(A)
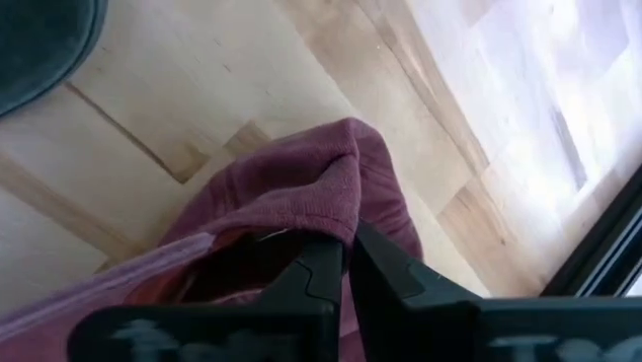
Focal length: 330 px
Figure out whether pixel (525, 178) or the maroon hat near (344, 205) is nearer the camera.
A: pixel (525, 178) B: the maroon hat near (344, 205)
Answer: B: the maroon hat near (344, 205)
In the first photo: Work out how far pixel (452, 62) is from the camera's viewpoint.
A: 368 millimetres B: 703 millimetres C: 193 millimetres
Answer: C: 193 millimetres
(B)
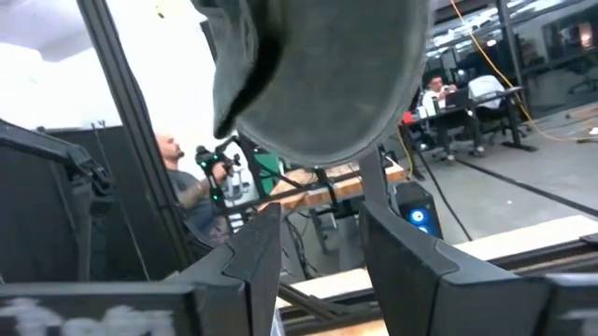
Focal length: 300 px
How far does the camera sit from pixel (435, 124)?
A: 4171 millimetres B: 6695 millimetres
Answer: A: 4171 millimetres
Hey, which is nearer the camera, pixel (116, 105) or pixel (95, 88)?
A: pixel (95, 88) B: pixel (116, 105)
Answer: B: pixel (116, 105)
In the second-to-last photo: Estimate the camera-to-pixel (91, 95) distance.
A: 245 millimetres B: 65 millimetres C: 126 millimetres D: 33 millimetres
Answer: C: 126 millimetres
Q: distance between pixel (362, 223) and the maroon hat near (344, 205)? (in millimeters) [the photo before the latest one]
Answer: 8 millimetres.
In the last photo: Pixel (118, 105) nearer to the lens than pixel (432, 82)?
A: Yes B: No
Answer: A: Yes
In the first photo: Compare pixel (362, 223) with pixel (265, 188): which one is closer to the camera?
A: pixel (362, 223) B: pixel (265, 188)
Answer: A: pixel (362, 223)
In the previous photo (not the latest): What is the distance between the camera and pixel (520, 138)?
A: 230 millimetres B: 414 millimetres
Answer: A: 230 millimetres
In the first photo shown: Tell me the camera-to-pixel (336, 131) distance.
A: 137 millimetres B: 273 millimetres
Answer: A: 137 millimetres
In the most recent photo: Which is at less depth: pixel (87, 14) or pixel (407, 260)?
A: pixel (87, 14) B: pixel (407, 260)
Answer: B: pixel (407, 260)
